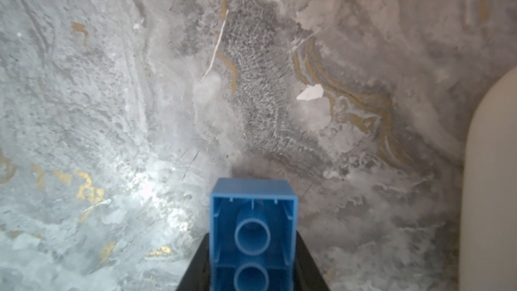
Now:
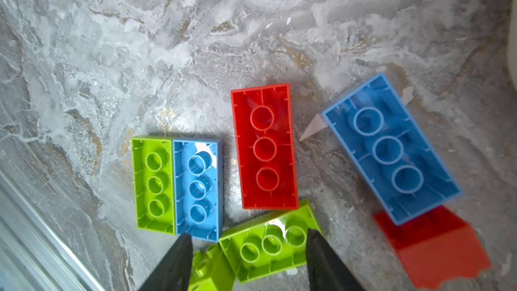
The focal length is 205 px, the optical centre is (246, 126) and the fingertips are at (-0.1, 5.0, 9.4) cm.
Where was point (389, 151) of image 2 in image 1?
out of view
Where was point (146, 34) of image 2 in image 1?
[50, 254]
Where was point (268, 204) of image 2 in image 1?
out of view
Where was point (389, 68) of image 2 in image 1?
out of view
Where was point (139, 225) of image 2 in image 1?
out of view
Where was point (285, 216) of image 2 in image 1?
out of view
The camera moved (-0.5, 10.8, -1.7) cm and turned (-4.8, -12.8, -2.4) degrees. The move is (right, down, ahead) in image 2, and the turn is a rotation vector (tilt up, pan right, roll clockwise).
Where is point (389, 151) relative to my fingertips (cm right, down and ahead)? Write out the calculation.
Match in image 1: out of view, so can't triangulate
Estimated depth ~ 10.2 cm
Right of the camera = (x - centre x) * depth / focal length = (389 - 246) * 10.2 / 205 = 7.1 cm
Down from the camera = (y - centre y) * depth / focal length = (151 - 126) * 10.2 / 205 = 1.2 cm
From the fingertips = (right, down, depth) - fingertips = (7.1, 1.2, 10.2) - (-0.1, 5.0, 9.4) = (7.2, -3.8, 0.8) cm
Would the fingertips close on that exact spot? no
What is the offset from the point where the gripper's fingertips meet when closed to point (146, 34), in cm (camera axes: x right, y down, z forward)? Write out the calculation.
Match in image 1: (50, 254)
Lens distortion: small
Without the rotation = (50, 254) rotated by (4.8, 12.8, 2.4) degrees = (125, 208)
Shift in y = 208 - 34 = 174 px
Pixels from centre = 208 - 126 = 82 px
Depth = (focal length * move down - pixels from centre * move ahead) / shift = (205 * 10.8 - 82 * (-1.7)) / 174 = (2214 - (-139.4)) / 174 = 2353.4 / 174 = 13.5 cm
Right of the camera ~ -6.6 cm
Down from the camera ~ -5.7 cm
From the fingertips = (right, down, depth) - fingertips = (-6.6, -5.7, 13.5) - (-0.1, 5.0, 9.4) = (-6.5, -10.7, 4.1) cm
Would the fingertips close on that exact spot? no
